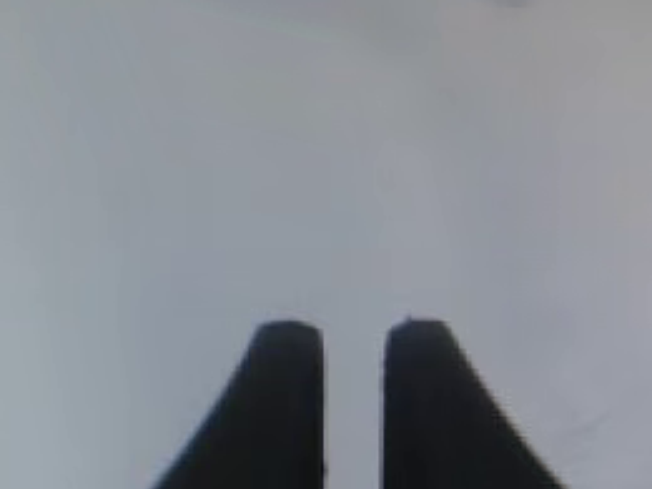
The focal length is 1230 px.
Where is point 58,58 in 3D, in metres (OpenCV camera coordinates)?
(-0.068, -0.047, 0.312)

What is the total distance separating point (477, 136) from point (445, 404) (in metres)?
0.239

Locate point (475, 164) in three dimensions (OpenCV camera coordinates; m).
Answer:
(0.041, -0.022, 0.334)

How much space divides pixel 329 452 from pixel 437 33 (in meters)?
0.114

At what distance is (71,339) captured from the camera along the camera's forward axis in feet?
1.023

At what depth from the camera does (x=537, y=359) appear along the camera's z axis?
1.108 ft

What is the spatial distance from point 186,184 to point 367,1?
0.228ft

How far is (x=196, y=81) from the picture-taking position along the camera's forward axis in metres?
0.319

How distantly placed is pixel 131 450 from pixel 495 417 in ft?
0.739

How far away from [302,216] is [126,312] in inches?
2.00

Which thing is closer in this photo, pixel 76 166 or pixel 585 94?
pixel 76 166

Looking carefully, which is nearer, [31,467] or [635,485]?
[31,467]

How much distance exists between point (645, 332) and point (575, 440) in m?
0.035

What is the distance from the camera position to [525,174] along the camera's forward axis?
0.337m

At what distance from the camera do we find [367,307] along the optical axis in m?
0.328

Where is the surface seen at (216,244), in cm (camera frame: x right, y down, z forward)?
(-2.8, 0.0, 31.9)

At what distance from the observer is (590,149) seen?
342 millimetres

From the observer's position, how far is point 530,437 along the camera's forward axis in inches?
13.27

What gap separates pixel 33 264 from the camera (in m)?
0.310

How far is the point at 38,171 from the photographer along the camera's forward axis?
31.0cm

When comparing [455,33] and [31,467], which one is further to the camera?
[455,33]
